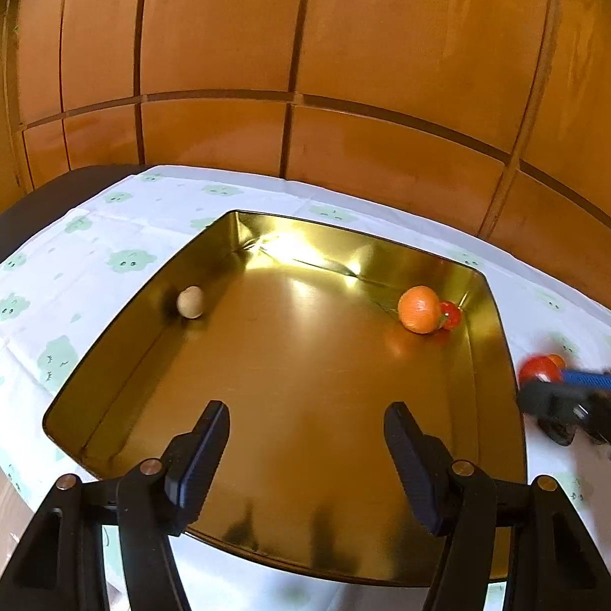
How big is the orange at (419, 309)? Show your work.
True span ≈ 4.1 cm
Endpoints: (419, 286), (419, 333)
Span in the image = 333 - 286 = 47 px
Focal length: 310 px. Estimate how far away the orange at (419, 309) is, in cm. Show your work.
Distance from the camera = focal length * true span / span in the image = 310 * 4.1 / 47 = 27.0 cm
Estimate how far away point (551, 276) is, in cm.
45.0
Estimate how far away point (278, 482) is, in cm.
17.3
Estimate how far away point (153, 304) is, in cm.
22.2
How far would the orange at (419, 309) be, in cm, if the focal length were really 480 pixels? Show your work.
Distance from the camera = focal length * true span / span in the image = 480 * 4.1 / 47 = 41.9 cm
